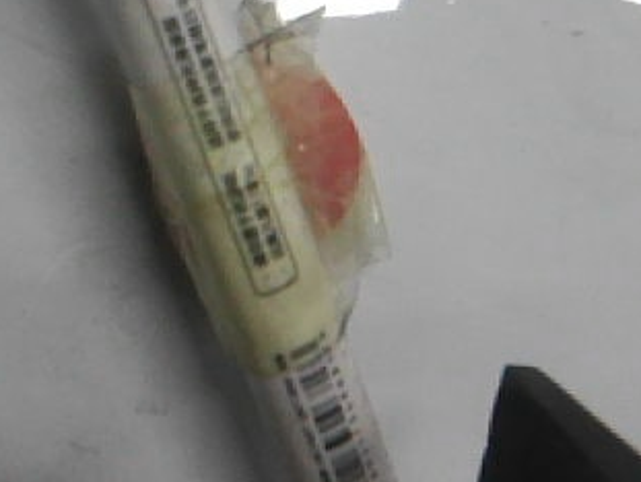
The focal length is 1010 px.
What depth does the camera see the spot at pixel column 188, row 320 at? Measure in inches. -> 6.1 in
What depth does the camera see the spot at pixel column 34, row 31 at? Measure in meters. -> 0.138 m
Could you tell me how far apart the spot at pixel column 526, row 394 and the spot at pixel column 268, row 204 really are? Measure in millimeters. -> 39 mm
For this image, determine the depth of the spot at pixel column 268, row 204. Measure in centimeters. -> 12.8 cm
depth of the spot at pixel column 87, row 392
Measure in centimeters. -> 15.5 cm
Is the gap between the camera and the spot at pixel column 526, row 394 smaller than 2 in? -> no
